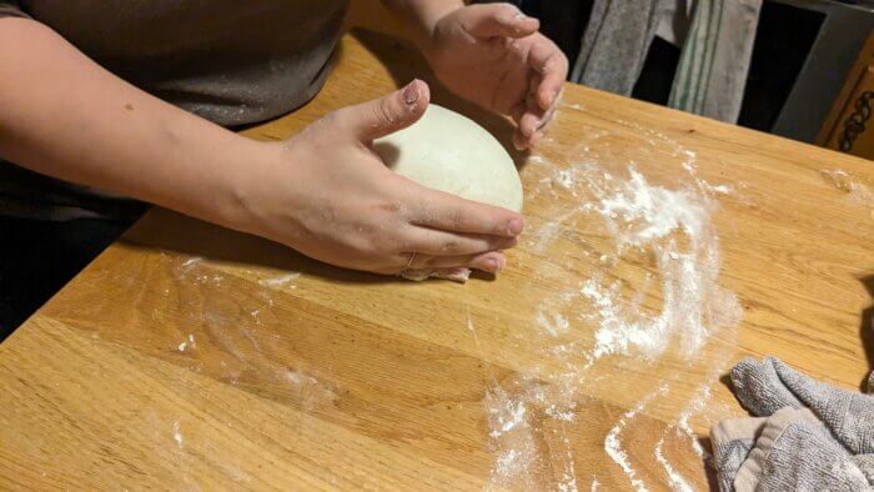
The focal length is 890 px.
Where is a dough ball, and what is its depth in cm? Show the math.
Position in the image: (452, 167)
Opposite edges: (422, 116), (470, 274)
Size in the image = sqrt((470 - 422)**2 + (274 - 116)**2) = 165 px
Physical size ~ 11.5 cm
Distance = focal length * physical size / size in the image = 890 * 11.5 / 165 = 62.0 cm
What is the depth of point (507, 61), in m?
0.704
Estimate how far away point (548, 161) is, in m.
0.705
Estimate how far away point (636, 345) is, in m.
0.594
